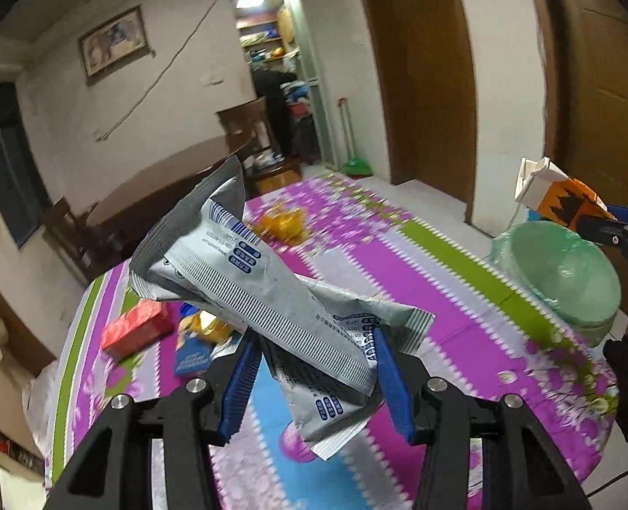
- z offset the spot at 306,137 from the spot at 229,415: 2.9 m
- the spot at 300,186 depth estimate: 0.7 m
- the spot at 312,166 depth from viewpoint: 3.1 m
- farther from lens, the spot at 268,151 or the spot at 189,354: the spot at 268,151
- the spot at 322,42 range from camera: 1.9 m
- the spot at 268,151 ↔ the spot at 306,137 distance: 1.0 m
